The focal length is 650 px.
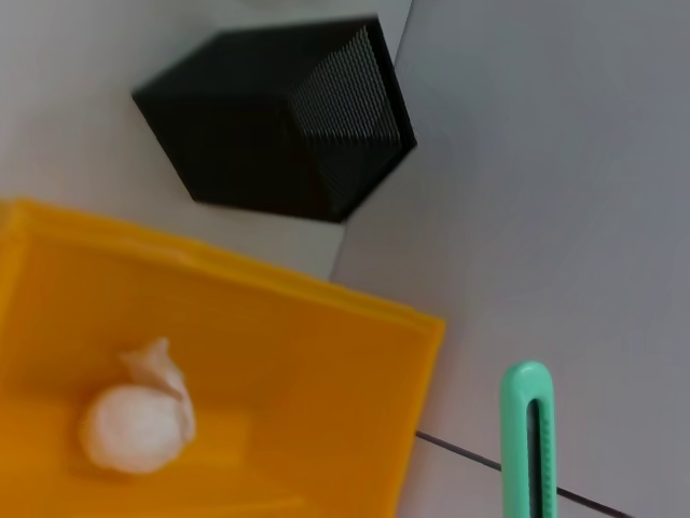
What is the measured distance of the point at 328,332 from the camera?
398 mm

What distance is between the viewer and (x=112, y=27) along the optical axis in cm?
31.8

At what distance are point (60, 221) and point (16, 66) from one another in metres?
0.097

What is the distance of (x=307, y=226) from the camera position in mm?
445

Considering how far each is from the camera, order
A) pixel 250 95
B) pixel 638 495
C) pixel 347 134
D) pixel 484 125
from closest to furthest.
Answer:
pixel 250 95, pixel 638 495, pixel 347 134, pixel 484 125

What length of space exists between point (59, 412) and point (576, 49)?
1.162 feet

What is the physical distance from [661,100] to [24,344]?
34.9 cm

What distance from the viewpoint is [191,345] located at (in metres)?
0.379

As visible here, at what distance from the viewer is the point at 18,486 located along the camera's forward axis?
11.93 inches

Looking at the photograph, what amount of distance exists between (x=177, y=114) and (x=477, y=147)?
19.5 centimetres

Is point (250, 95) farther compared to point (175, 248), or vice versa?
point (250, 95)

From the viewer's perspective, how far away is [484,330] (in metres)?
0.385

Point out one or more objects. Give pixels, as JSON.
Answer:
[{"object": "green art knife", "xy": [529, 441]}]

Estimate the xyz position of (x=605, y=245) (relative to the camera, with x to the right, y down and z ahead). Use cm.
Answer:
(13.7, -0.8, 35.6)

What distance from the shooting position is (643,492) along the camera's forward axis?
31.3cm

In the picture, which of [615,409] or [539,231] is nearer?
[615,409]

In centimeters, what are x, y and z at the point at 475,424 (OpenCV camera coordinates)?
(7.1, 9.3, 37.3)

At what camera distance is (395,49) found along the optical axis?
48.6 centimetres
